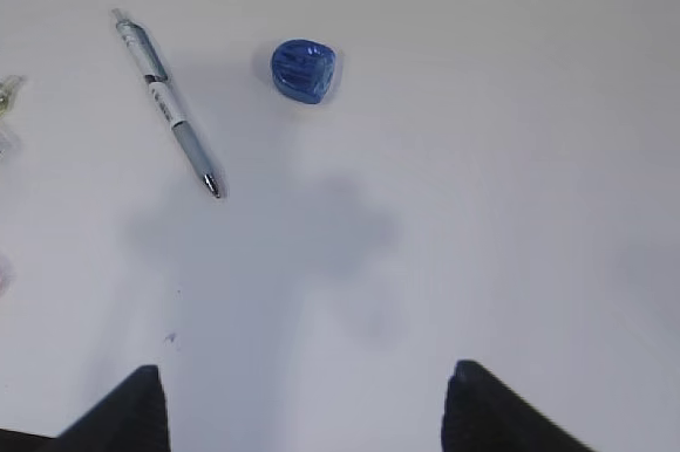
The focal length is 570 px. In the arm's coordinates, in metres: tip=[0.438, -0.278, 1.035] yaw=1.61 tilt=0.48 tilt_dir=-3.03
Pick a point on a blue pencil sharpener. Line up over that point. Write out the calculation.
Blue pencil sharpener: pixel (303, 63)
Spot straight below the gripper: (308, 316)
Error right in the image ≈ -0.003 m
Error up in the image ≈ 0.165 m
Image right, in the arm's axes = (cos(yaw), sin(yaw)) = (cos(1.61), sin(1.61)) = (-0.039, 0.999)
Image up, in the arm's axes = (-sin(yaw), cos(yaw)) = (-0.999, -0.039)
Move = error right · image right + error up · image up = -0.003 · (-0.039, 0.999) + 0.165 · (-0.999, -0.039) = (-0.165, -0.009) m
Target = tip + move = (0.438, -0.278) + (-0.165, -0.009) = (0.273, -0.287) m
Length of the move = √((-0.165)² + (-0.009)²) = 0.165 m
Lined up before the move (within 0.02 m)? 0.165 ≥ 0.02, so no
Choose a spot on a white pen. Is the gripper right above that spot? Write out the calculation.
White pen: pixel (134, 35)
Spot straight below the gripper: (308, 316)
Error right in the image ≈ -0.116 m
Error up in the image ≈ 0.189 m
Image right, in the arm's axes = (cos(yaw), sin(yaw)) = (cos(1.61), sin(1.61)) = (-0.039, 0.999)
Image up, in the arm's axes = (-sin(yaw), cos(yaw)) = (-0.999, -0.039)
Move = error right · image right + error up · image up = -0.116 · (-0.039, 0.999) + 0.189 · (-0.999, -0.039) = (-0.184, -0.123) m
Target = tip + move = (0.438, -0.278) + (-0.184, -0.123) = (0.254, -0.401) m
Length of the move = √((-0.184)² + (-0.123)²) = 0.221 m
Lined up (within 0.02 m)? 0.221 ≥ 0.02, so no
